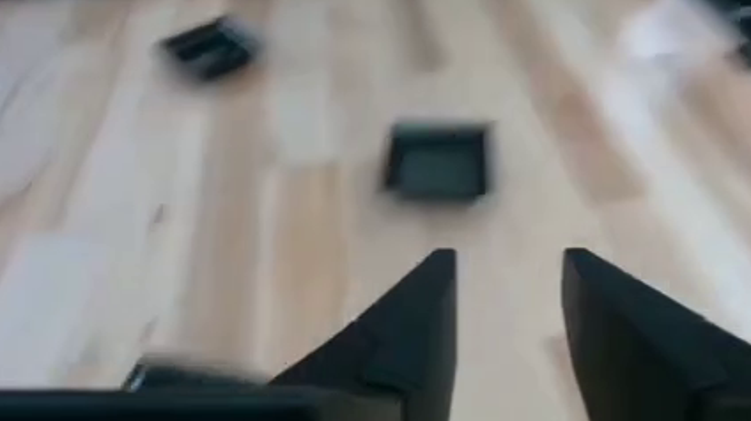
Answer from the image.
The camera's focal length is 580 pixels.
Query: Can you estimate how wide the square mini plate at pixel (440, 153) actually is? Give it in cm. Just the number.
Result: 6.0
